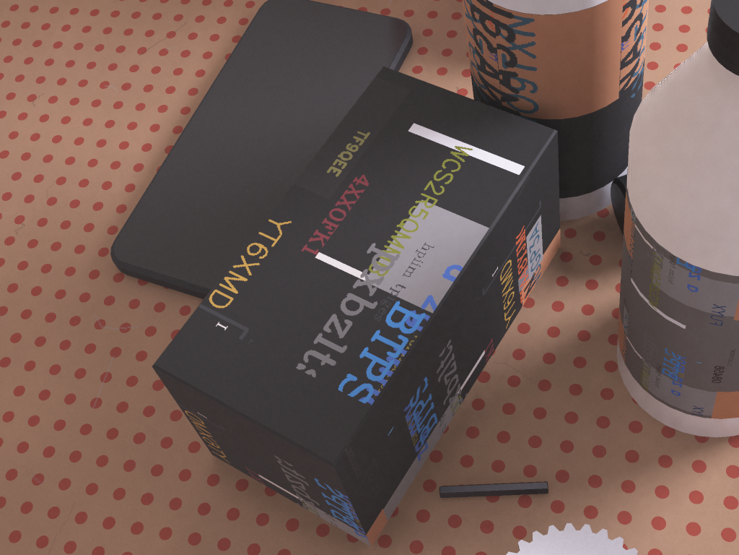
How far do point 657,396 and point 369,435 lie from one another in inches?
4.11

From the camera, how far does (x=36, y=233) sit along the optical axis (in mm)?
480

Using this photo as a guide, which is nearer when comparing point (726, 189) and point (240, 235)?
point (726, 189)

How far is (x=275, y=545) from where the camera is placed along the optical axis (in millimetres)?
389

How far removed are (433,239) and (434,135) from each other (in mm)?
43

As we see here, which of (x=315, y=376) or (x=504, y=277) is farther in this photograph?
(x=504, y=277)

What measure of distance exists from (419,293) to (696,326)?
83mm

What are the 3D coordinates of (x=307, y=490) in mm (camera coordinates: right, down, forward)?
(-20, 70, 368)

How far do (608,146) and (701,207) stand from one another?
127 millimetres

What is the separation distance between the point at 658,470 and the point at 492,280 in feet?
0.281

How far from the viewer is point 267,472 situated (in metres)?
0.381

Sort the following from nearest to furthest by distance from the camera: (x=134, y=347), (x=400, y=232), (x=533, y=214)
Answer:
1. (x=400, y=232)
2. (x=533, y=214)
3. (x=134, y=347)

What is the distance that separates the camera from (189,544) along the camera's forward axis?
1.292ft

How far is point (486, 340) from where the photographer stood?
40.1 centimetres

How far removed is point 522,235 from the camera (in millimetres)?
389

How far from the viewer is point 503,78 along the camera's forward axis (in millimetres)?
382

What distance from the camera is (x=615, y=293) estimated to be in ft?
1.379

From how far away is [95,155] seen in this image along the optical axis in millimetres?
498

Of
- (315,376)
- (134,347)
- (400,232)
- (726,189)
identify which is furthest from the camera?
(134,347)

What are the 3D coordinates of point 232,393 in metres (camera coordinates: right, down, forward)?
(-0.042, 0.035, 0.341)

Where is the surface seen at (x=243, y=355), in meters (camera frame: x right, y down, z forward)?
(-0.039, 0.024, 0.348)

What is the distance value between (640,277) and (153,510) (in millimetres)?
192

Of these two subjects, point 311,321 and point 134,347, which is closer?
point 311,321
